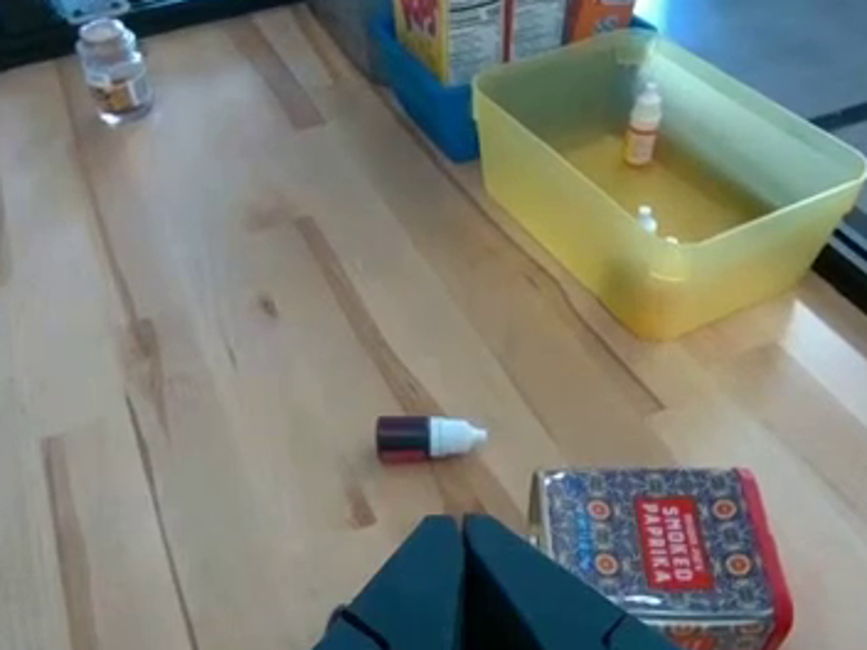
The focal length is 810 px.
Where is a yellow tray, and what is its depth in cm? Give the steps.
Pixel: (750, 183)
Edge pixels: (473, 82), (801, 273)
Span in the image = sqrt((801 - 473)^2 + (273 - 82)^2) = 380 px
True span ≈ 20.4 cm
Depth = focal length * true span / span in the image = 810 * 20.4 / 380 = 43.5 cm
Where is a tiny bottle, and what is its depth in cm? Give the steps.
Pixel: (109, 45)
Edge pixels: (86, 79), (144, 60)
Span in the image = sqrt((144 - 86)^2 + (79 - 60)^2) = 61 px
True span ≈ 4.2 cm
Depth = focal length * true span / span in the image = 810 * 4.2 / 61 = 55.8 cm
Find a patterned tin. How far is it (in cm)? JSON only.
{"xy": [656, 533], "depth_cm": 28.2}
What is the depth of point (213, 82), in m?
0.599
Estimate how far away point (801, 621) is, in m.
0.304
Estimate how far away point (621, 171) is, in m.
0.494
